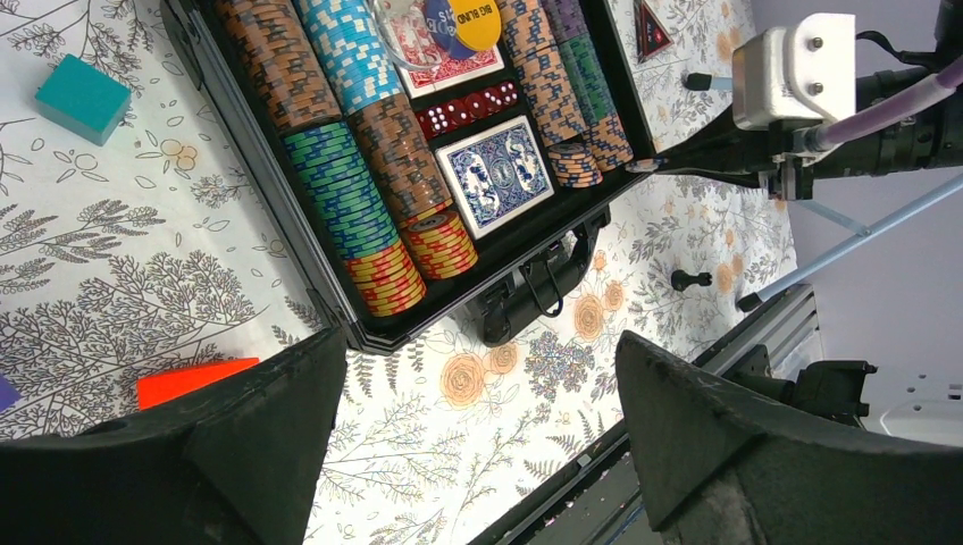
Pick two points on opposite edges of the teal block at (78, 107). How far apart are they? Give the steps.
Real size: about 3.0 cm
Edges: (66, 128), (100, 72)
Size in pixels = sqrt((100 - 66)^2 + (128 - 72)^2) = 66 px
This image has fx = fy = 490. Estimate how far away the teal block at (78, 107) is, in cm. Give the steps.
Depth = focal length * real size / size in pixels = 490 * 3.0 / 66 = 22.3 cm
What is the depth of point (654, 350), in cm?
11.9
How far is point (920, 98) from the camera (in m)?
0.176
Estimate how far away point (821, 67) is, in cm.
21.6
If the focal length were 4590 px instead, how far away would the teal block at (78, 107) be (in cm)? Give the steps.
Depth = focal length * real size / size in pixels = 4590 * 3.0 / 66 = 208.6 cm
